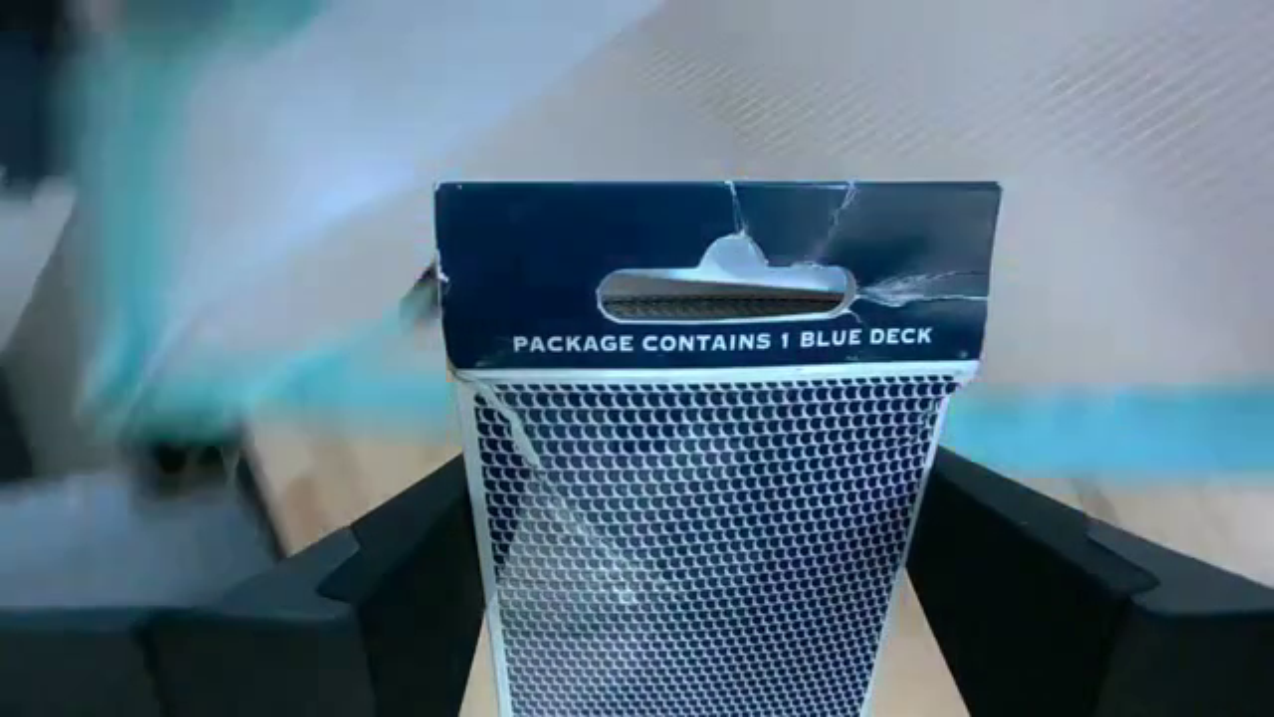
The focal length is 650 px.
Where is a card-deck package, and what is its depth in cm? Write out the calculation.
Position in the image: (707, 459)
Edges: (466, 449), (936, 449)
Size in the image = 936 − 466 = 470 px
True size ≈ 6.0 cm
Depth = focal length × true size ÷ size in the image = 650 × 6.0 ÷ 470 = 8.3 cm
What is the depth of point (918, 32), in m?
0.173
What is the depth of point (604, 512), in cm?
8.5
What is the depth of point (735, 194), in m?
0.072
